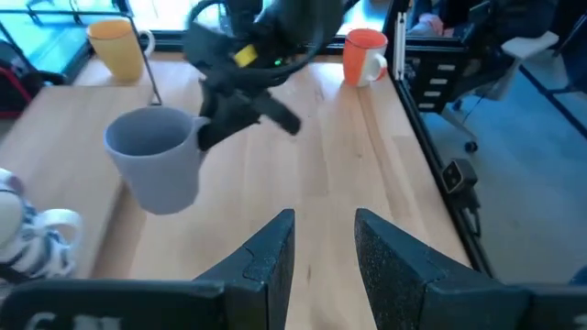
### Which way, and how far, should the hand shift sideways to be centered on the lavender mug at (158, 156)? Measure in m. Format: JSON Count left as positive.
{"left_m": 0.140}

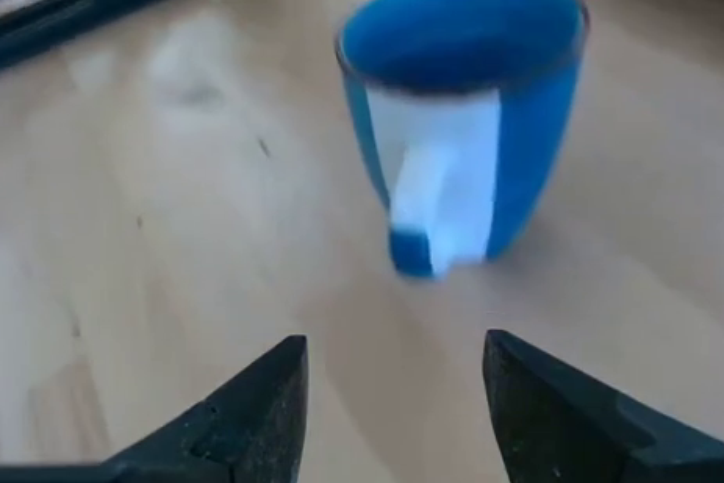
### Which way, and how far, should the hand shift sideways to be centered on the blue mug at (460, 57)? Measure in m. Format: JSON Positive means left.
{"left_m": -0.035}

